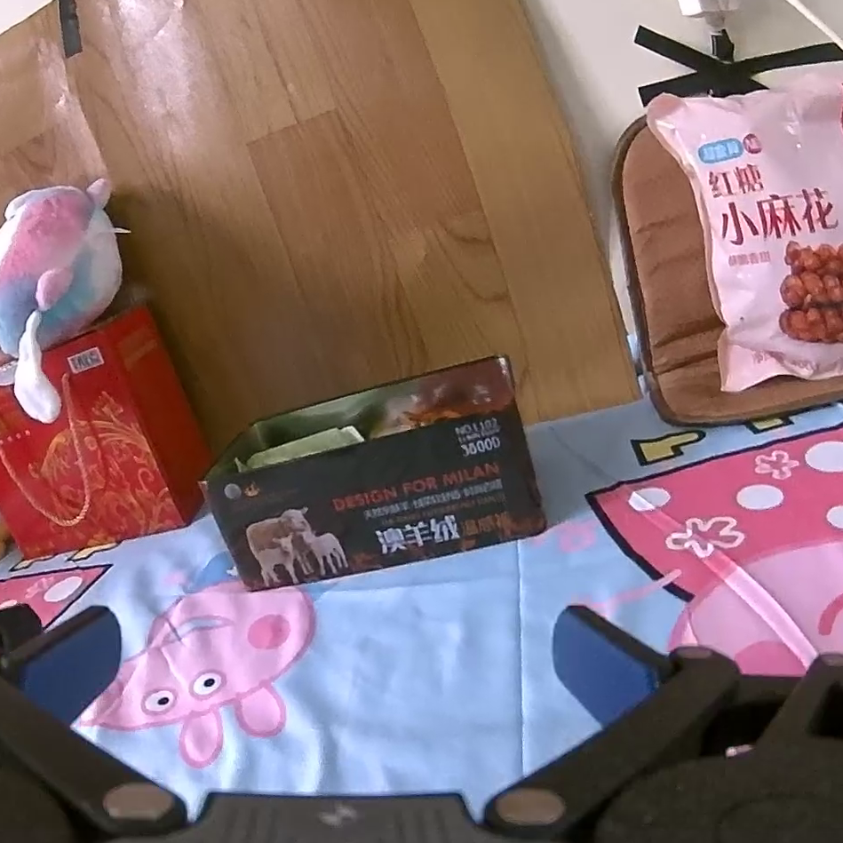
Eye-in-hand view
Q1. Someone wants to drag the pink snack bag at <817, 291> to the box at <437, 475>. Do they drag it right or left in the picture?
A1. left

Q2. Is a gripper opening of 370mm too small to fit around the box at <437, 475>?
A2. no

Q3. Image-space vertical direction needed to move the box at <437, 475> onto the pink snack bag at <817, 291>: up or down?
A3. up

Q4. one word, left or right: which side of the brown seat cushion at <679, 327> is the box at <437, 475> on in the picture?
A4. left

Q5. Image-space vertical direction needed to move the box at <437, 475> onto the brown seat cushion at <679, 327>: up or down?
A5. up

